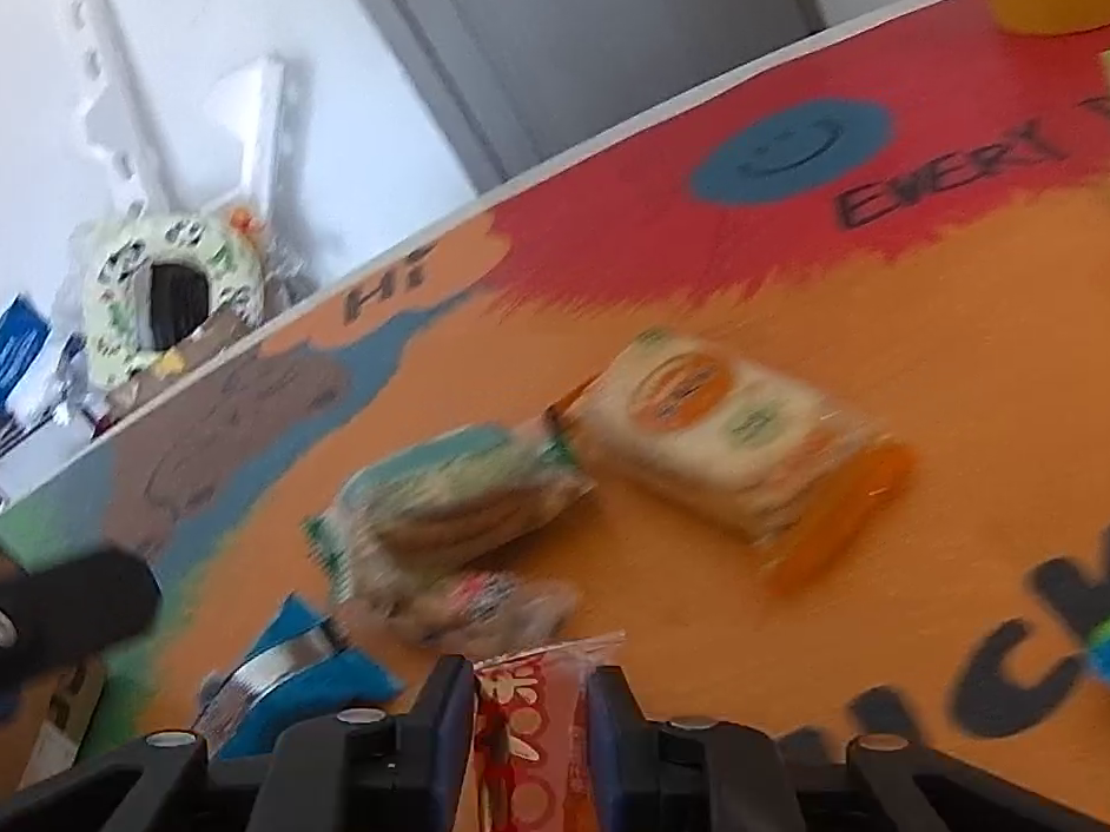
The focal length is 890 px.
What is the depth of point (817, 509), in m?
0.187
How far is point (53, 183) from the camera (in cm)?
167.2
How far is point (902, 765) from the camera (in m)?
0.084
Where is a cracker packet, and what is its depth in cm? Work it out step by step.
Pixel: (747, 446)
Opposite edges: (691, 509), (781, 373)
Size in pixels = √((781 - 691)² + (509 - 373)²) = 163 px
True size ≈ 3.9 cm
Distance from the camera = focal length × true size / size in pixels = 890 × 3.9 / 163 = 21.3 cm
